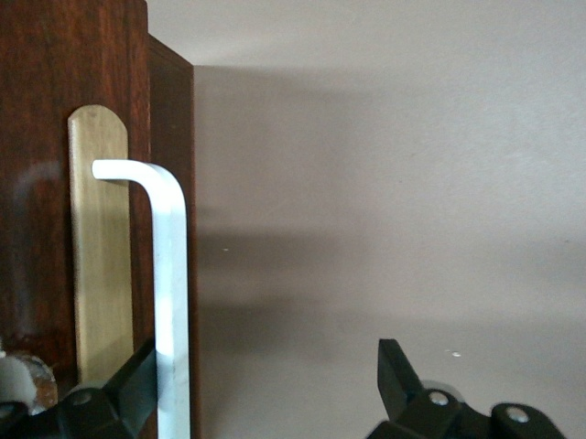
Of pixel 252,390 and pixel 434,20, the camera is farther from pixel 252,390.
Of pixel 333,302 and the handle bar at 169,274, the camera is farther from pixel 333,302.
The distance between the lens and pixel 548,245 is 23.4 cm.
Measured from the camera, pixel 520,234 is 23.7 cm away.
The vector from the handle bar at 169,274 to pixel 406,101 has a length of 20.2 cm.
The distance between the lens and pixel 406,101 is 24.8 cm.
Between pixel 520,234 and pixel 548,245, the distance is 1.8 cm.
